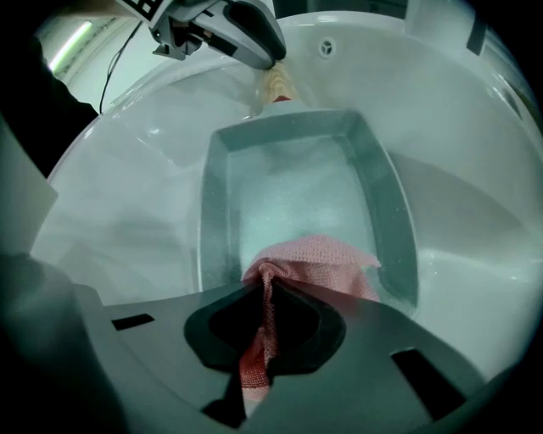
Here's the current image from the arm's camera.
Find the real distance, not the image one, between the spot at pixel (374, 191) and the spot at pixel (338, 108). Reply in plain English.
The distance is about 9.1cm.
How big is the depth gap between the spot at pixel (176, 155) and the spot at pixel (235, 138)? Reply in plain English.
About 3.8cm.
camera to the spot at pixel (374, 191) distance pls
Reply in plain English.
Estimated at 10.2cm.
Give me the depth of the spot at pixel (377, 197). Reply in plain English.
9.9cm or so.
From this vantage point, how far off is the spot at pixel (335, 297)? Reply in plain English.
The camera is 6.8cm from the spot at pixel (335, 297).
